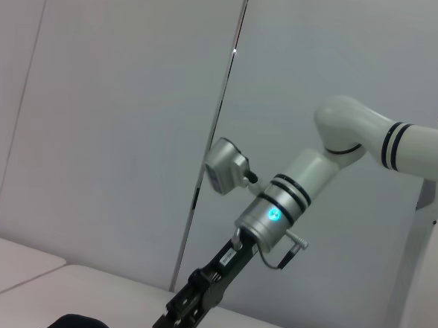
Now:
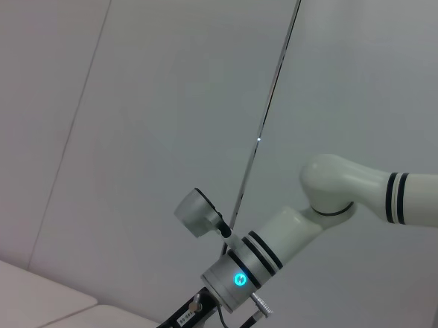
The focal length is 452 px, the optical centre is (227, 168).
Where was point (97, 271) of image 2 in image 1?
[63, 231]
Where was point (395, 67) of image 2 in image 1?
[362, 9]
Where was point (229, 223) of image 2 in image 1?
[198, 177]
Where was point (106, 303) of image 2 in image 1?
[75, 262]
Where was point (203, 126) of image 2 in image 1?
[166, 77]
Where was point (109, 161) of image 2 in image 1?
[68, 117]
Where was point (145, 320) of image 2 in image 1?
[116, 278]
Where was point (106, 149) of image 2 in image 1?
[64, 105]
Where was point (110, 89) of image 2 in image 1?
[64, 40]
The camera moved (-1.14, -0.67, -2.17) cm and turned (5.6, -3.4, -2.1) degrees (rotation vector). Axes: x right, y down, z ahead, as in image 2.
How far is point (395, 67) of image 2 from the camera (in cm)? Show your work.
Match in image 1: (362, 9)
Lens distortion: small
Without the rotation = (362, 9) rotated by (-5.6, 3.4, 2.1) degrees = (392, 60)
Disparity in y = 60 - 67 = -7 px, too small to triangulate
Estimated depth ≈ 82.8 cm
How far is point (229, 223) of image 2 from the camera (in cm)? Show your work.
Match in image 1: (198, 177)
Lens distortion: small
Without the rotation = (198, 177) rotated by (-5.6, 3.4, 2.1) degrees = (224, 221)
Disparity in x = 224 - 229 = -5 px, too small to triangulate
Estimated depth ≈ 87.0 cm
